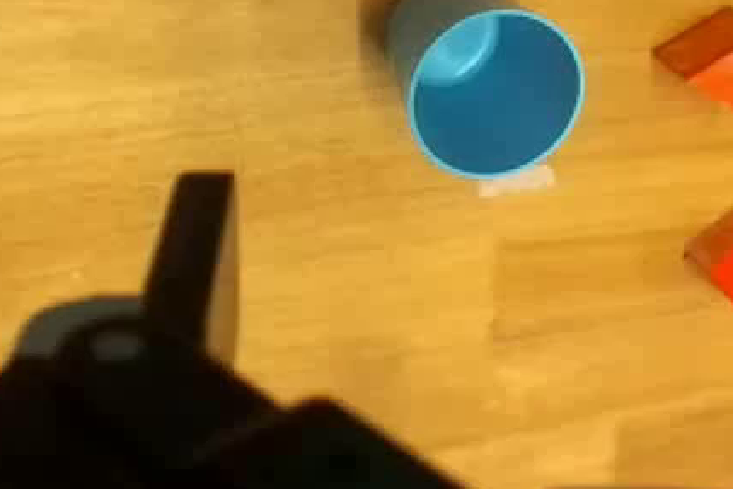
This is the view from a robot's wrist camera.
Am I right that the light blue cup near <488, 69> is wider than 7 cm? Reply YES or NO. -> YES
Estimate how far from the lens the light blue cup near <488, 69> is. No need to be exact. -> 24 in
